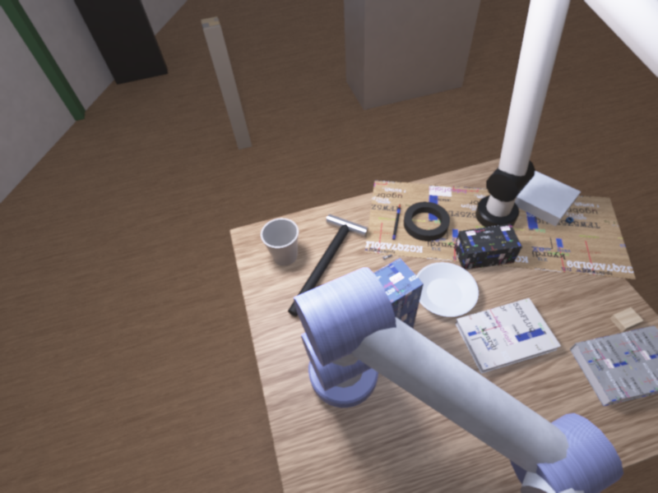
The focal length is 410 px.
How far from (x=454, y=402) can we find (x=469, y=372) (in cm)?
5.0

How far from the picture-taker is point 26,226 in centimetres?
230.8

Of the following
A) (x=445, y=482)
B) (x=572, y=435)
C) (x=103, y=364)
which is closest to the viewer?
(x=572, y=435)

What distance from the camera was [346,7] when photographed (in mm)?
2537

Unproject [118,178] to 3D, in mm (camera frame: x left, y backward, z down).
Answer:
(1267, -2501, -409)

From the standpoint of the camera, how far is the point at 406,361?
0.579 m

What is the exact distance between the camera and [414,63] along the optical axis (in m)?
2.606

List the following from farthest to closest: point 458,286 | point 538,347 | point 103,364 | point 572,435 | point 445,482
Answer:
point 103,364 > point 458,286 > point 538,347 > point 445,482 > point 572,435

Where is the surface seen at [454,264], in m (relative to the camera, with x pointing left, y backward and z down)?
(-0.292, -0.966, 0.043)

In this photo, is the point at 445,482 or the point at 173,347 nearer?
the point at 445,482

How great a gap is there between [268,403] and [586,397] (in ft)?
2.016

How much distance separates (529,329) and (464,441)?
10.68 inches

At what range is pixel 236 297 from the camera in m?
1.953

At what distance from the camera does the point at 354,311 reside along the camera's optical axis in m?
0.561

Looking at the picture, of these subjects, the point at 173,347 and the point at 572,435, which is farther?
the point at 173,347

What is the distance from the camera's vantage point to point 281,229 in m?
1.014

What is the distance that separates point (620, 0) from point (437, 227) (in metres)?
0.575

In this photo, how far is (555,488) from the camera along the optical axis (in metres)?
0.587

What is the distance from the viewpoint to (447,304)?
0.928 m

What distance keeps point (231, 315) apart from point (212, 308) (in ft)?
0.332

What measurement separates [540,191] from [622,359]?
1.479 ft

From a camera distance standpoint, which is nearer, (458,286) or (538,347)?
(538,347)

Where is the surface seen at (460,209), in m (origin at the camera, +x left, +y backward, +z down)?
(-0.347, -1.098, -0.099)
